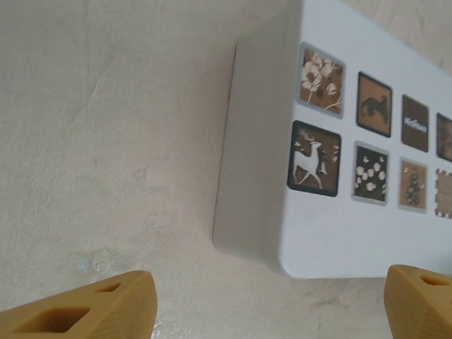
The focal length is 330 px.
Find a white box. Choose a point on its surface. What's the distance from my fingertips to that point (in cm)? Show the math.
Where the fingertips would meet: pixel (267, 281), depth ≈ 9.4 cm
White box: pixel (348, 228), depth ≈ 20.2 cm
Forward = object depth - fingertip depth = 20.2 - 9.4 = 10.8 cm
Right of the fingertips ≈ 5.1 cm
Down from the fingertips ≈ 0.6 cm
Total distance = sqrt(forward^2 + right^2 + down^2) = sqrt(10.8^2 + 5.1^2 + 0.6^2) = 12.0 cm
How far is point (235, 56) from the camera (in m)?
0.263
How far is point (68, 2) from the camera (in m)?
0.198
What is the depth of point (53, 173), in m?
0.186
